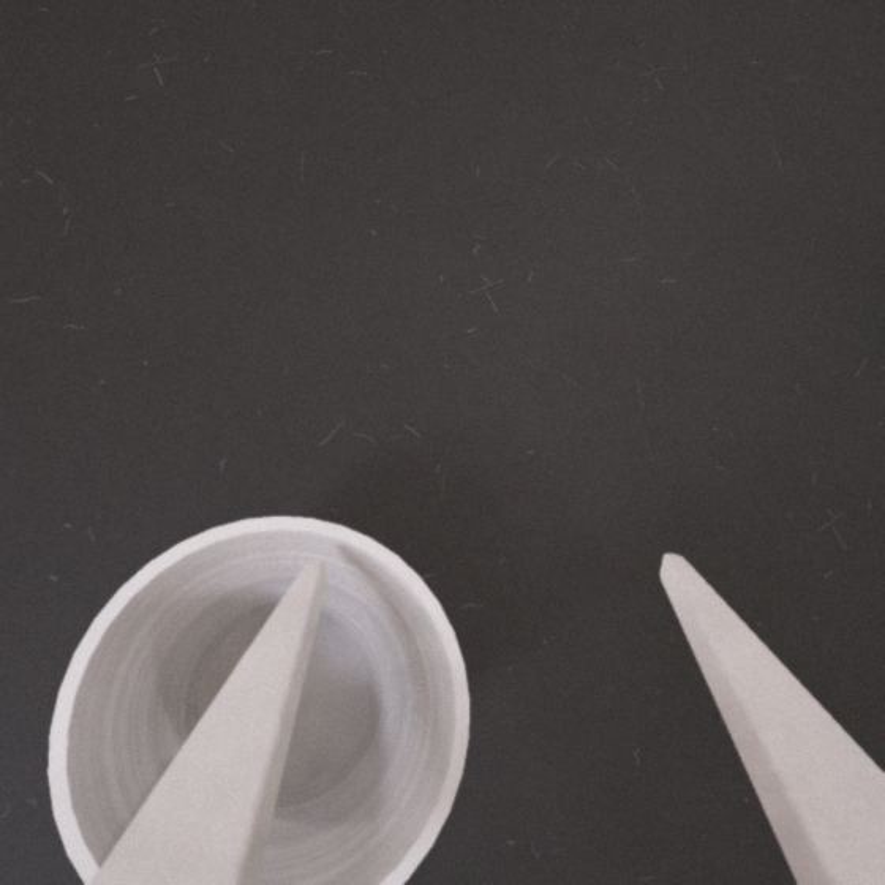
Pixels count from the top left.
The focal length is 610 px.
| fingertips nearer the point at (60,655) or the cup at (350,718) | The cup at (350,718). |
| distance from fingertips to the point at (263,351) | 14.8 cm. |
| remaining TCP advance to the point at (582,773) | 2.3 cm. |
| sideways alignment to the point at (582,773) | Right: 3.7 cm. |
